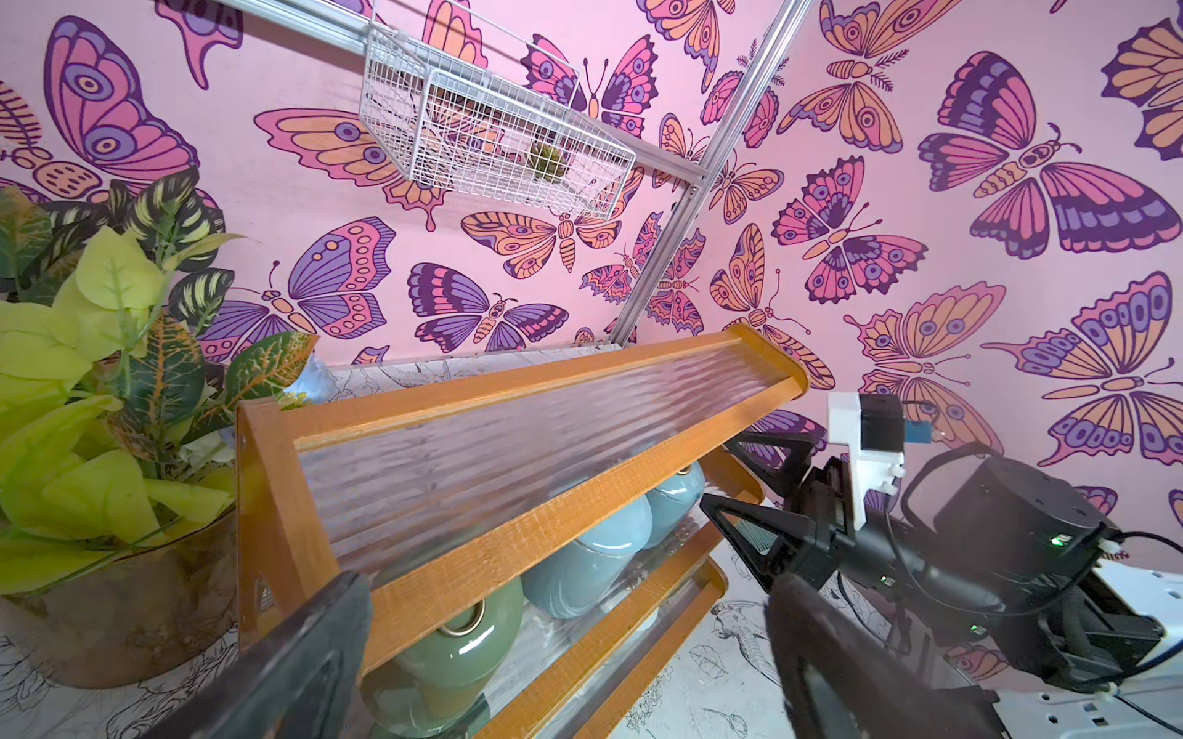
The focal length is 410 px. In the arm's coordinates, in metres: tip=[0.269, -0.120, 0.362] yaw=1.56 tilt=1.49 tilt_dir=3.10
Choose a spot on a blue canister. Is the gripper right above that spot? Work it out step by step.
Blue canister: at (569, 581)
Going straight down, the gripper lands at: (495, 715)
Gap right in the picture ≈ 0.061 m
Gap up in the picture ≈ 0.112 m
Picture right, in the arm's axes = (cos(yaw), sin(yaw)) = (cos(1.56), sin(1.56)) = (0.011, 1.000)
Picture up, in the arm's axes = (-sin(yaw), cos(yaw)) = (-1.000, 0.011)
Move = gap right × picture right + gap up × picture up = 0.061 × (0.011, 1.000) + 0.112 × (-1.000, 0.011) = (-0.111, 0.062) m
Goal = tip + move = (0.269, -0.120) + (-0.111, 0.062) = (0.158, -0.058) m
Length of the move = √((-0.111)² + 0.062²) = 0.127 m
Lined up (within 0.02 m)? 0.127 ≥ 0.02, so no
